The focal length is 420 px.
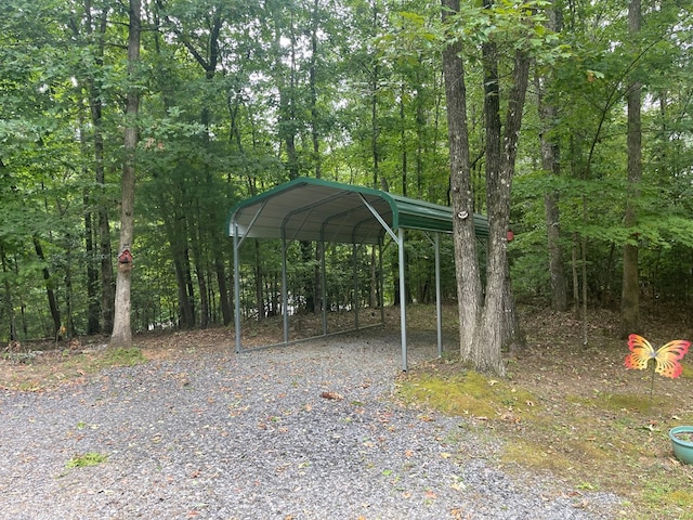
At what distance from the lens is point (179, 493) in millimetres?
2775

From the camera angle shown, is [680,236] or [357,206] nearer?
[680,236]

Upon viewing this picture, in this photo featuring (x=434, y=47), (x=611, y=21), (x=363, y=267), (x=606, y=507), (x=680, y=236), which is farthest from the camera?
(x=363, y=267)

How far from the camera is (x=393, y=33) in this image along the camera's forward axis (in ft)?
14.9

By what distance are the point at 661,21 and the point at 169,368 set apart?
8890 millimetres

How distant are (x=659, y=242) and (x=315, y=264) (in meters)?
7.71

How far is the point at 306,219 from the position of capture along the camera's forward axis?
342 inches

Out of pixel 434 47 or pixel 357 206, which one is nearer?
pixel 434 47

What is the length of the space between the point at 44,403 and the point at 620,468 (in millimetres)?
5983

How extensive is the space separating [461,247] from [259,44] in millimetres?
8476

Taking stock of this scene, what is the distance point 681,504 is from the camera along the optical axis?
264 centimetres

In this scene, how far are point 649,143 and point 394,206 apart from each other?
23.1ft

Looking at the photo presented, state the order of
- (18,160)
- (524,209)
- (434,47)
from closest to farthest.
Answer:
(434,47)
(18,160)
(524,209)

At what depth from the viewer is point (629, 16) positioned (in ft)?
23.1

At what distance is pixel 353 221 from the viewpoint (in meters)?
9.70

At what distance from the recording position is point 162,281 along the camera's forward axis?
45.3 feet

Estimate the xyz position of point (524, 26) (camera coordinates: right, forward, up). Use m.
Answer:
(1.70, 4.02, 2.23)

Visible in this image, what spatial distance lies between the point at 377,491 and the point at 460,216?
374cm

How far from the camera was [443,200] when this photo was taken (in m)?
14.2

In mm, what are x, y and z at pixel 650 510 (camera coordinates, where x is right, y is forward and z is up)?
(1860, 2572, -1535)

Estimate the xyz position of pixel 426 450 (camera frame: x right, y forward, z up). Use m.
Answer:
(0.65, 3.42, -1.55)

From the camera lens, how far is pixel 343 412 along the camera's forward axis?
14.1 feet

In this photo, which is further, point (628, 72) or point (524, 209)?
point (524, 209)
